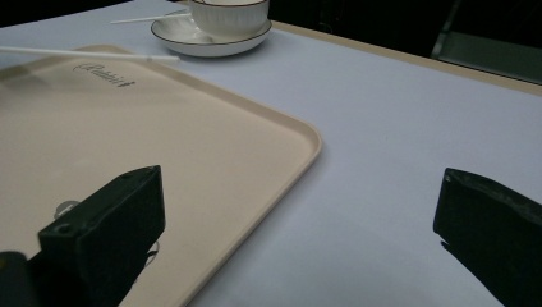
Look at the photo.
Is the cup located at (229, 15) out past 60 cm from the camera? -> no
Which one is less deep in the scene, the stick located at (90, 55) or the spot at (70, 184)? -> the spot at (70, 184)
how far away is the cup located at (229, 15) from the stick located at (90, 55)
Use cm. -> 17.7 cm
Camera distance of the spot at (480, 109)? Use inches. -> 11.9 in
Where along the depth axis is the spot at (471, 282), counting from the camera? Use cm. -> 16.5 cm
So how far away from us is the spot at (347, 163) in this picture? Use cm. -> 23.9 cm
